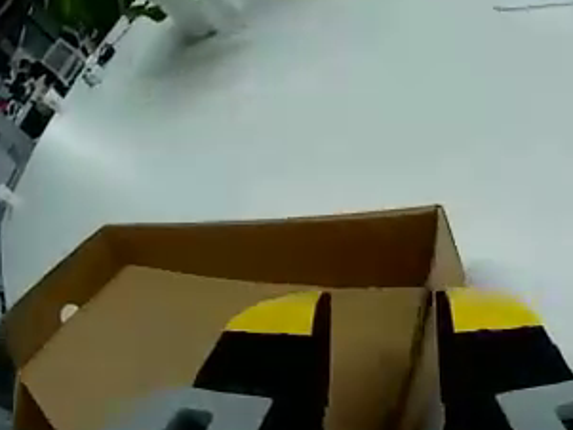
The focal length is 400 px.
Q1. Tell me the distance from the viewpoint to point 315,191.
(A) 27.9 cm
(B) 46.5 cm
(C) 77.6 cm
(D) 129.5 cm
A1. (A) 27.9 cm

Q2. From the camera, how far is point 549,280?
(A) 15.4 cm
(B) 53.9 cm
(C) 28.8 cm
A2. (A) 15.4 cm

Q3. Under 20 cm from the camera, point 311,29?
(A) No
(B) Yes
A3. (A) No

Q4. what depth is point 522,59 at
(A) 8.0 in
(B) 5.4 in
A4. (A) 8.0 in

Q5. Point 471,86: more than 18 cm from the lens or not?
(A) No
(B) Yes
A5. (B) Yes

